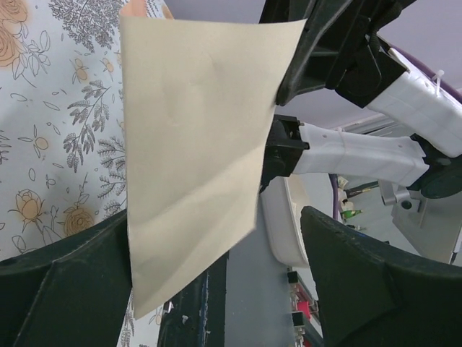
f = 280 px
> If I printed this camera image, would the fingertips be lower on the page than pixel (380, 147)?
Yes.
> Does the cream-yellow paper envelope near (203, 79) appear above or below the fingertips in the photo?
In the photo, the cream-yellow paper envelope near (203, 79) is above the fingertips.
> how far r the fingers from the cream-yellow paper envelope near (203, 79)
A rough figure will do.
Around 8 centimetres to the cream-yellow paper envelope near (203, 79).
